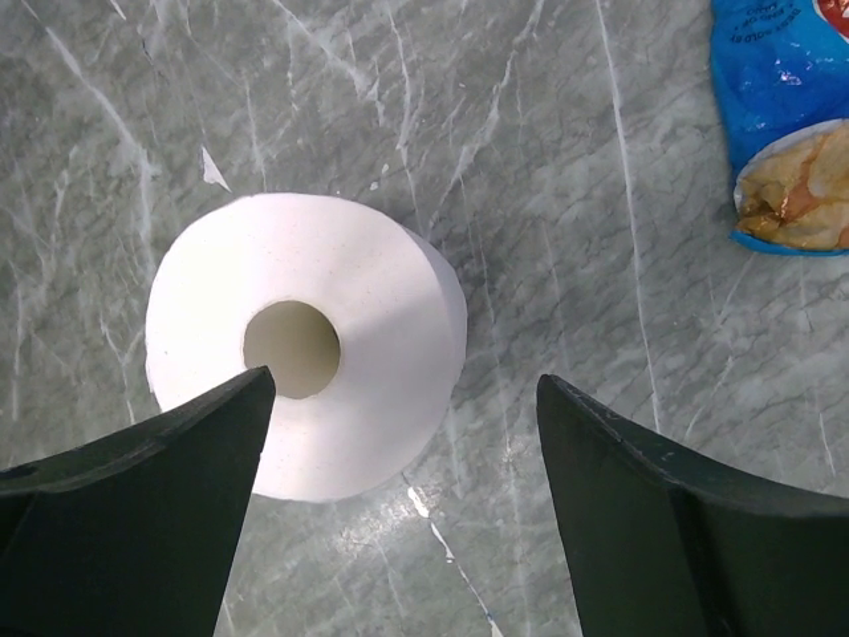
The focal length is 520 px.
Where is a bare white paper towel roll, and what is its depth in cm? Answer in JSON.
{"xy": [305, 285], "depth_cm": 17.4}
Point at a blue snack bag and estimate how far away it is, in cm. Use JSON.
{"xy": [779, 52], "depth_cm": 21.4}
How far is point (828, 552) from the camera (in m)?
0.047
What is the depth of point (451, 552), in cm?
28.4
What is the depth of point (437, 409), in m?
0.174
